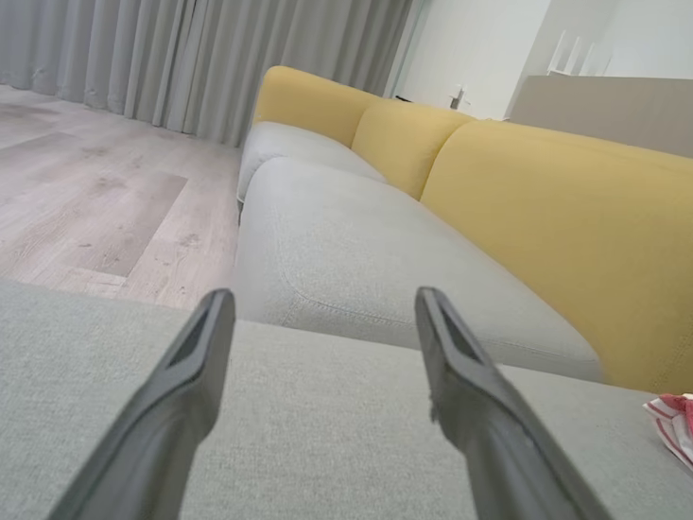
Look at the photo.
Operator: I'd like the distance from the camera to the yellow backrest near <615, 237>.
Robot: ~0.86 metres
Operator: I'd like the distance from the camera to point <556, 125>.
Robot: ~1.61 metres
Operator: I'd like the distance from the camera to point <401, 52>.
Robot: ~3.49 metres
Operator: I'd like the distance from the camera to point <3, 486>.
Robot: ~0.19 metres
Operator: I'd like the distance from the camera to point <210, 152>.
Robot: ~3.06 metres
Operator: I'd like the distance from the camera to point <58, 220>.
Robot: ~1.35 metres
